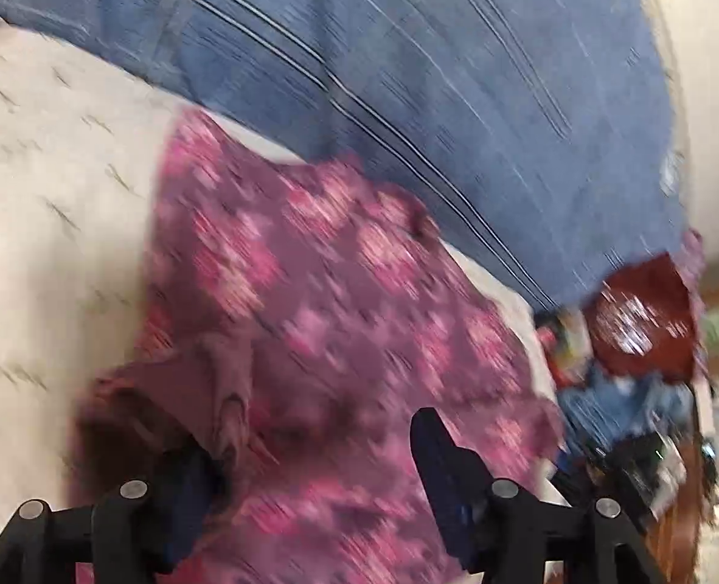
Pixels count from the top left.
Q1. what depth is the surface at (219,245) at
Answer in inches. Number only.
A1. 7.7

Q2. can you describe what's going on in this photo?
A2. a gripper is reaching over a floral piece of clothing or fabric lying on a cream patterned sheet. a large piece of denim with stitched seams lies along the top. there's a blurry pile of clutter off to the right, including something shiny that looks like a plastic bag.

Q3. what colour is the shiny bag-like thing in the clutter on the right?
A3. dark reddish brown

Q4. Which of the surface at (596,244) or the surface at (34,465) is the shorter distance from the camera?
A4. surface at (34,465)

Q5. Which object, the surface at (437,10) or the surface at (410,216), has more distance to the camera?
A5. surface at (410,216)

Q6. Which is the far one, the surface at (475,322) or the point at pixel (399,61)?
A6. surface at (475,322)

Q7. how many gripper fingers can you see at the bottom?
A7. there are two gripper fingers.

